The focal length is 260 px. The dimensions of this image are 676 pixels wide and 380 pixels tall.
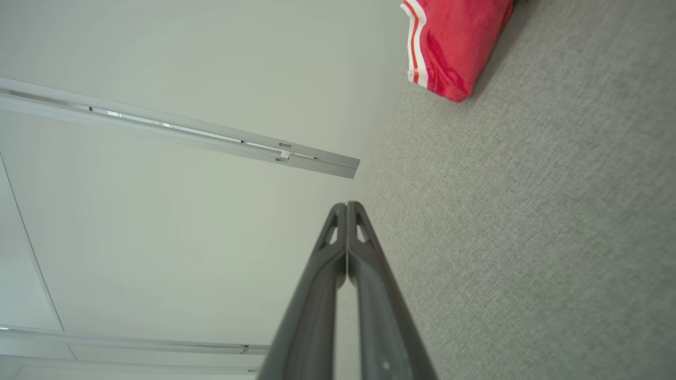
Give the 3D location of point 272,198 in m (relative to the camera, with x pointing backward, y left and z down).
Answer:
(-0.800, 0.196, 0.028)

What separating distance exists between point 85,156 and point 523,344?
0.911 meters

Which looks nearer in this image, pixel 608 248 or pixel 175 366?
pixel 608 248

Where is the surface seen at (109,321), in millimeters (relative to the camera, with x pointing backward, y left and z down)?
(-949, 860, 502)

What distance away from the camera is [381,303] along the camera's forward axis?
0.205ft

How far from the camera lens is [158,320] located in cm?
98.7

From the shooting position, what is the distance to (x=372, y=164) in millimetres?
385

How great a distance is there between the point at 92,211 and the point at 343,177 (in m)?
0.744

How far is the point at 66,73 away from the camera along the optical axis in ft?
1.818

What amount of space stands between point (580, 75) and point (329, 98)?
623mm

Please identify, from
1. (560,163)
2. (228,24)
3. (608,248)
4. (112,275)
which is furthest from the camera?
(112,275)

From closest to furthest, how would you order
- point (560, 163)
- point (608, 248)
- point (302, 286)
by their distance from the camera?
point (302, 286), point (608, 248), point (560, 163)

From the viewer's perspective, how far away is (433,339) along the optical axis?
19.5 cm

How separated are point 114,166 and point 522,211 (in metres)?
0.864

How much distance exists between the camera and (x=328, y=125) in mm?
761

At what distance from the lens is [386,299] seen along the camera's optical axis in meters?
0.063

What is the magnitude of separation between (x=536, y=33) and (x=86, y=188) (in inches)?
38.16

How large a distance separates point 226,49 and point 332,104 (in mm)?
290

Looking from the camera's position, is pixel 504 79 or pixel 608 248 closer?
pixel 608 248

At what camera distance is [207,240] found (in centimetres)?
82.2

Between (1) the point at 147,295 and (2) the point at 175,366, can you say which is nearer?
(1) the point at 147,295

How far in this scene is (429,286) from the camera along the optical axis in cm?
21.1

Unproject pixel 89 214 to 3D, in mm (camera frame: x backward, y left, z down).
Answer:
(-728, 714, 71)
